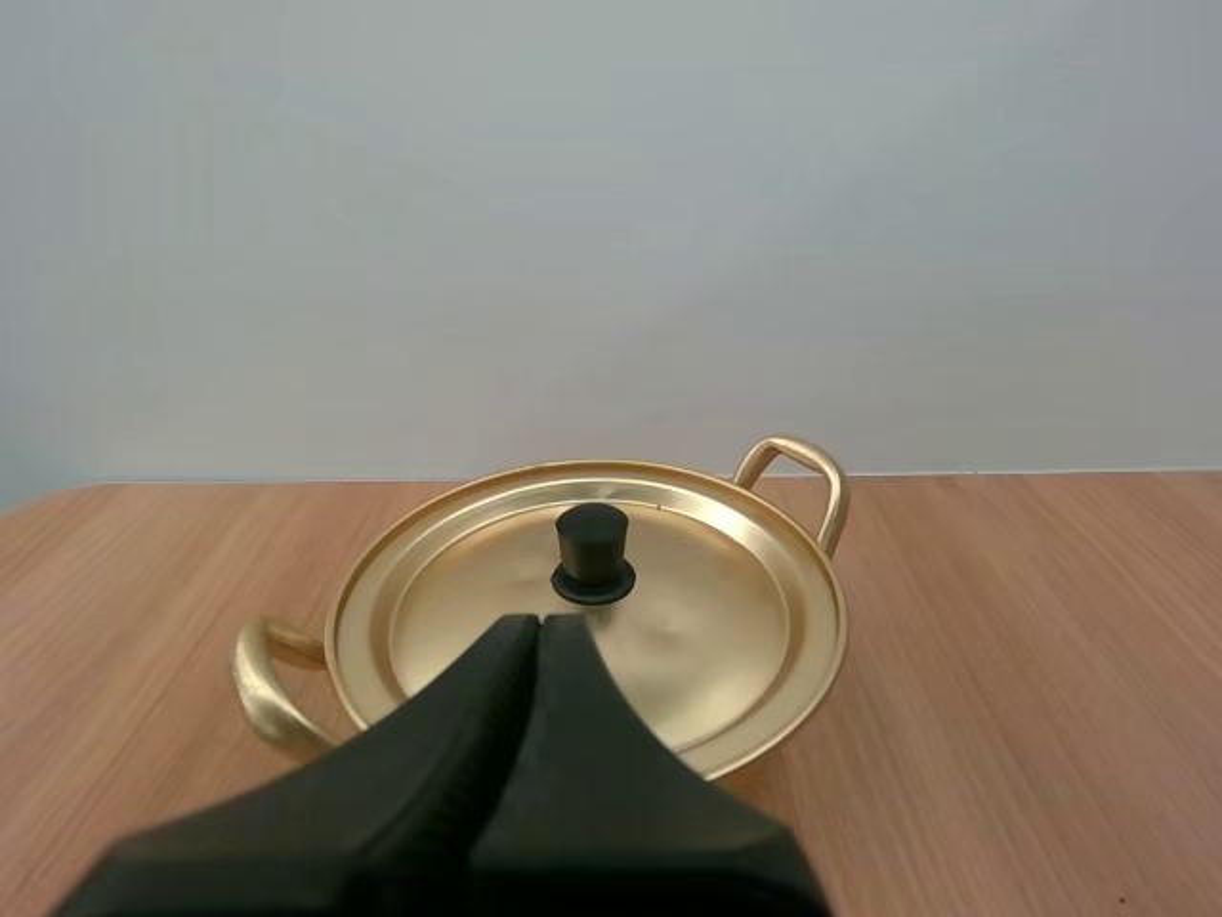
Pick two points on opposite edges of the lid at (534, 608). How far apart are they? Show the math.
Real size ≈ 16.1 cm
Endpoints: (337, 608), (842, 608)
Size in the image = 842 − 337 = 505 px
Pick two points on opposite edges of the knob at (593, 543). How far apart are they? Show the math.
Real size ≈ 3.2 cm
Endpoints: (593, 503), (593, 604)
Size in the image = 604 − 503 = 101 px
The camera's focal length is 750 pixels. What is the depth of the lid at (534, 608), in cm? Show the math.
Depth = focal length × real size ÷ size in the image = 750 × 16.1 ÷ 505 = 23.9 cm
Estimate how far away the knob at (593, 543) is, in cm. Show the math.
Depth = focal length × real size ÷ size in the image = 750 × 3.2 ÷ 101 = 23.8 cm
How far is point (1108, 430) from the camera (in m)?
0.43
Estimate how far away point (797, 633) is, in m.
0.23
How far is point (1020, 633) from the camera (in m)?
0.33
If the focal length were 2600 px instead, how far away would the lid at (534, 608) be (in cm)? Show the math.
Depth = focal length × real size ÷ size in the image = 2600 × 16.1 ÷ 505 = 82.9 cm
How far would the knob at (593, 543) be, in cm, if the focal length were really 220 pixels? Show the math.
Depth = focal length × real size ÷ size in the image = 220 × 3.2 ÷ 101 = 7.0 cm
